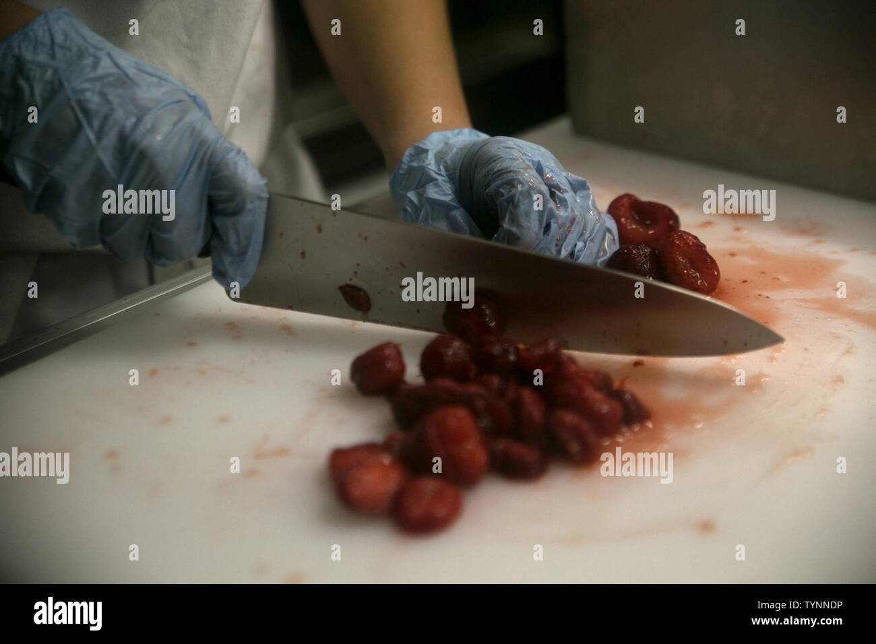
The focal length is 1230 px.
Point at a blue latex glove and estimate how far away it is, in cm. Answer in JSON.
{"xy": [502, 195], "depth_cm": 60.6}
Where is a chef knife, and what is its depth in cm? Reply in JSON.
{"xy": [495, 268], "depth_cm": 57.6}
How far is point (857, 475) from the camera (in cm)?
51.7
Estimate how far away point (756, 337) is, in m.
0.559
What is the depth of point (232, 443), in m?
0.547
